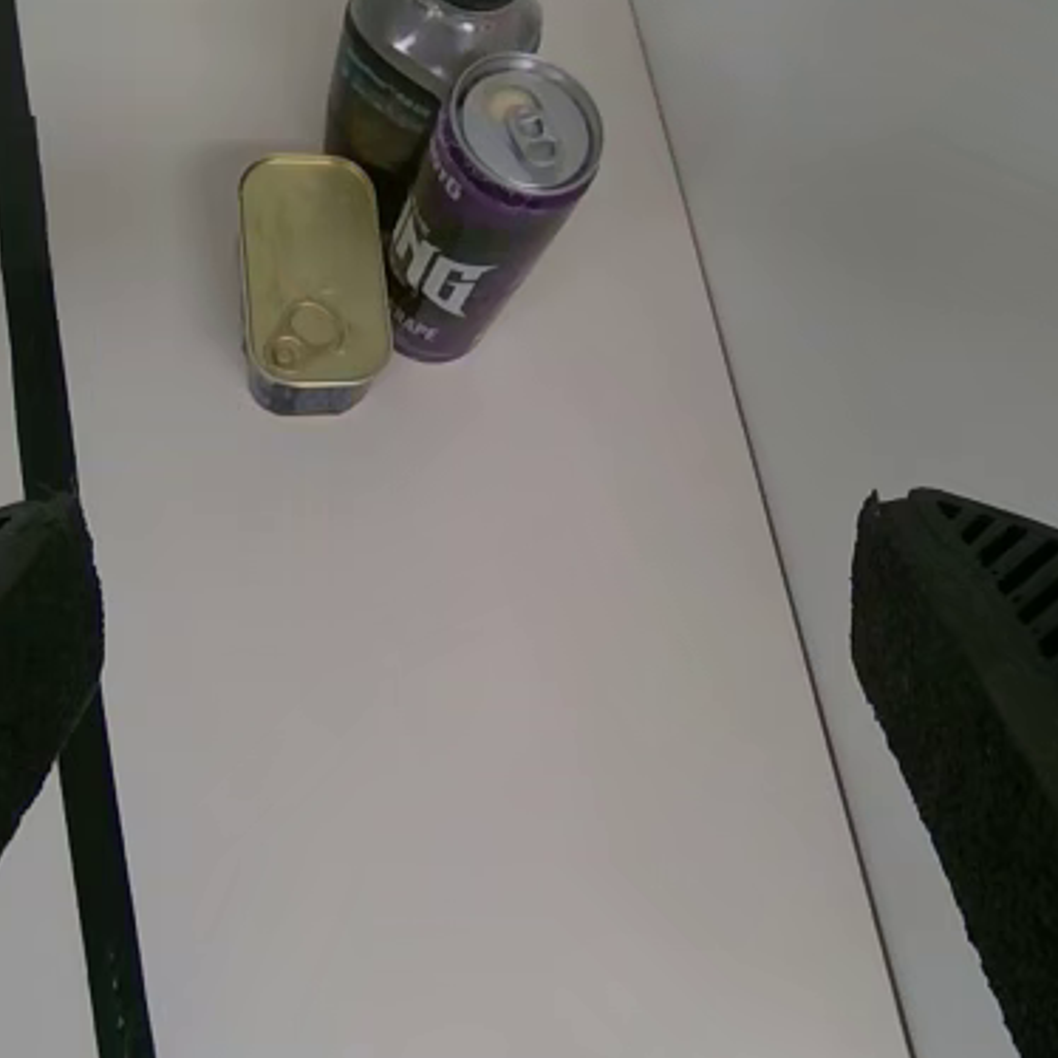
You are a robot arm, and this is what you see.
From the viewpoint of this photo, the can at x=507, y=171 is 14.5 in away.
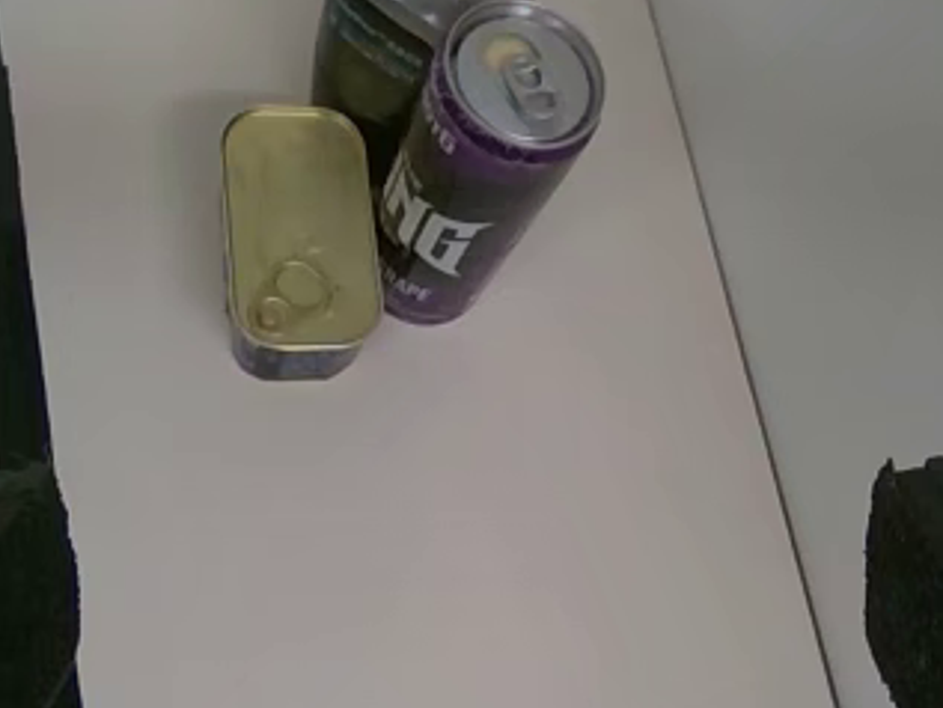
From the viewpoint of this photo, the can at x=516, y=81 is 14.7 in away.
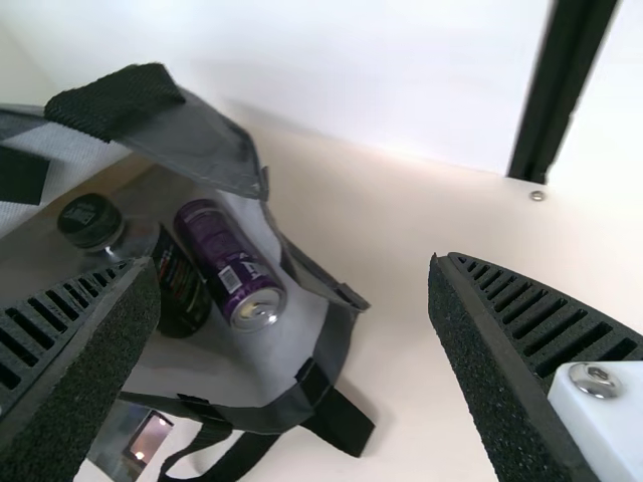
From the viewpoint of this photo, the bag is 13.1 in away.
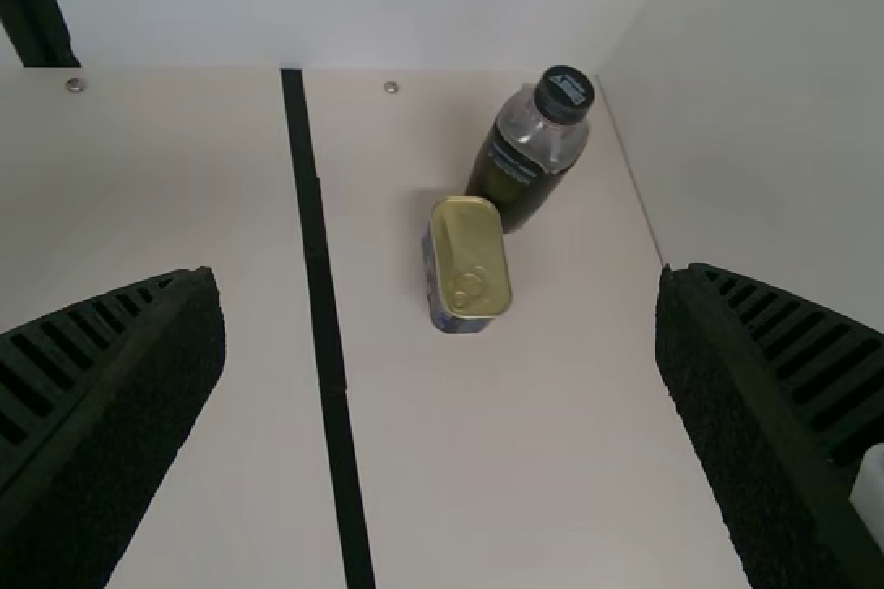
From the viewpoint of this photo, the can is 19.1 in away.
